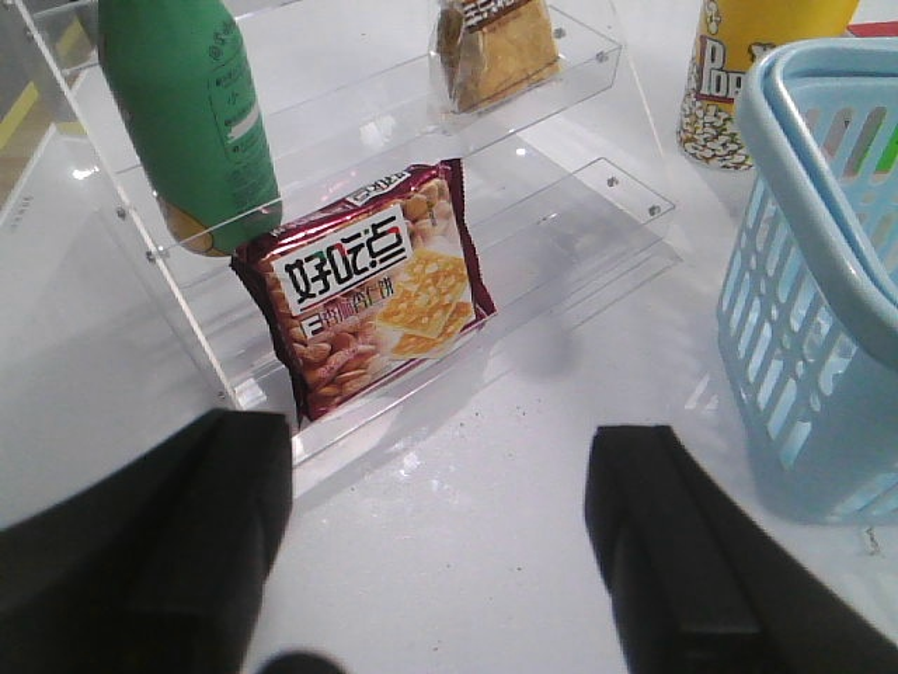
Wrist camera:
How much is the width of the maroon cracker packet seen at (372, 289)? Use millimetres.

135 millimetres

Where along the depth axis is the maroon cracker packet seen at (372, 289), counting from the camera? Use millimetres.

396 millimetres

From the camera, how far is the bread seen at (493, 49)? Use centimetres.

44 centimetres

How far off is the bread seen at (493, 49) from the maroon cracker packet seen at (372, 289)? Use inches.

7 inches

